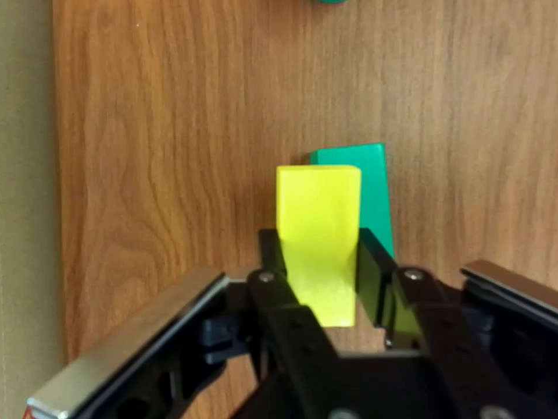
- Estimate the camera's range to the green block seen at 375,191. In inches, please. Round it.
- 8 in
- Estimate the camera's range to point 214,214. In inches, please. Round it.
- 9 in
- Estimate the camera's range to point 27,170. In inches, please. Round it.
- 10 in
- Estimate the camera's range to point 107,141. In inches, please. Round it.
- 9 in
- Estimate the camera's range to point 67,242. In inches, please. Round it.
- 9 in
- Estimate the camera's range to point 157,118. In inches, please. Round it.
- 9 in
